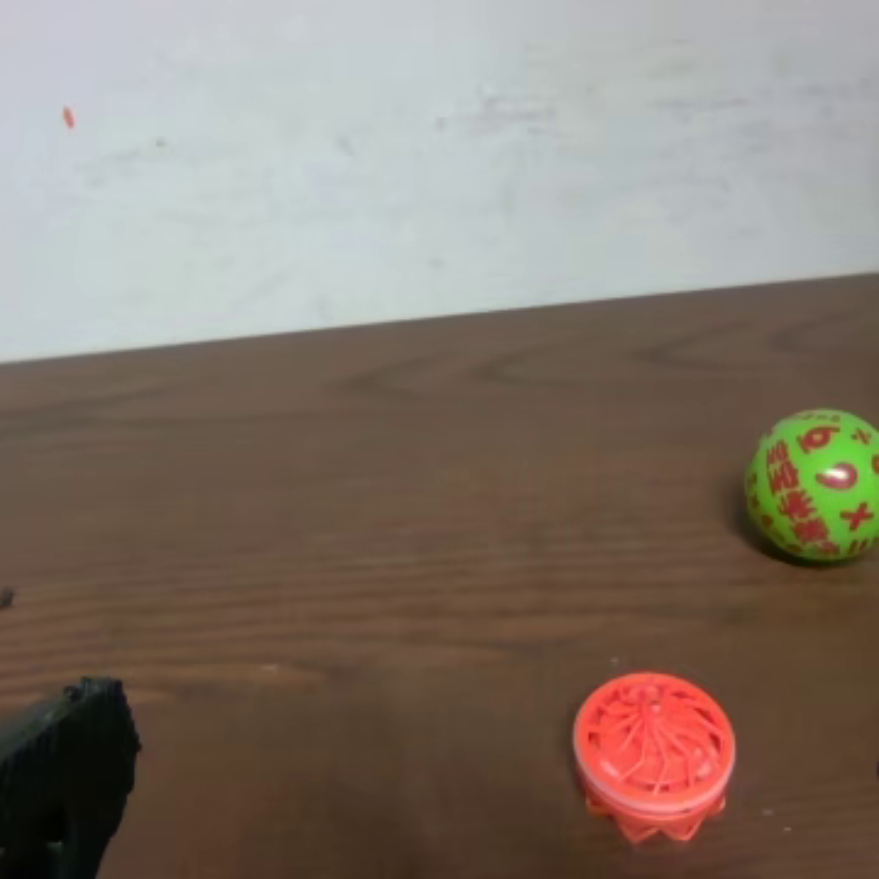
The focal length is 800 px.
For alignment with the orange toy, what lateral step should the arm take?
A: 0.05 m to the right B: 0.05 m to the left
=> A
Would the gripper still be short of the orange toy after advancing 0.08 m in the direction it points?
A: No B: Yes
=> B
